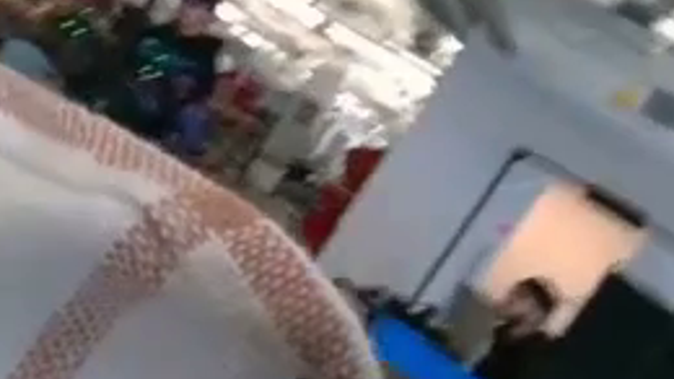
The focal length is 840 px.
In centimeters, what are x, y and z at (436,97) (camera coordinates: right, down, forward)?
(55.6, -51.4, 492.6)

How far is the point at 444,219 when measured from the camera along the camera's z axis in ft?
15.911

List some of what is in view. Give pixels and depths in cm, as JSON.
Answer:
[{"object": "hem", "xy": [327, 362], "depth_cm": 10.2}]

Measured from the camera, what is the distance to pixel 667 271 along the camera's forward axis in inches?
178.56

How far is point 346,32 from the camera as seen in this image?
4914 mm

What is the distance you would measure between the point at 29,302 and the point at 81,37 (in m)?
3.908

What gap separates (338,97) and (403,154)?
49.7 centimetres

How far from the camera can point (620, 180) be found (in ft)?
15.252

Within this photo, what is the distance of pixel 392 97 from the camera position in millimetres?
4931

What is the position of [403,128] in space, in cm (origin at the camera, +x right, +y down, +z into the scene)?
(36.7, -34.1, 493.3)

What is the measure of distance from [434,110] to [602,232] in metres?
1.145

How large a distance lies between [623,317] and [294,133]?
204.2 cm

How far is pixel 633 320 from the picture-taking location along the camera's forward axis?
3.964 metres

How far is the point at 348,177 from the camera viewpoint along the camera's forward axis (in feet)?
16.265

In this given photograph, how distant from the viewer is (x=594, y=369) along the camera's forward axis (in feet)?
12.325
